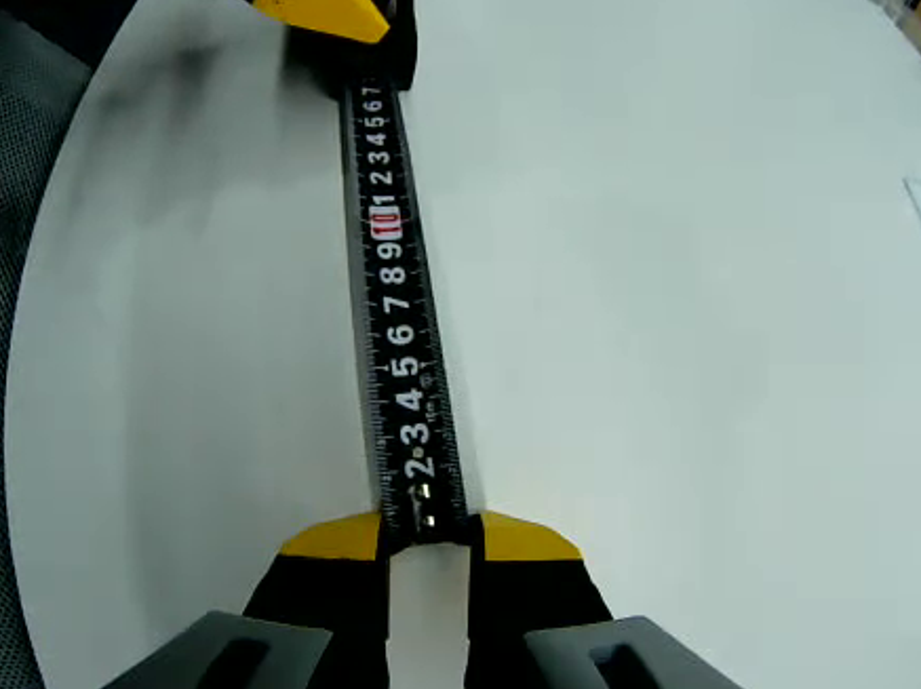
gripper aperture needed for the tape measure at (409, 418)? Approximately 23 millimeters.
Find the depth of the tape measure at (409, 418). Approximately 117 millimeters.
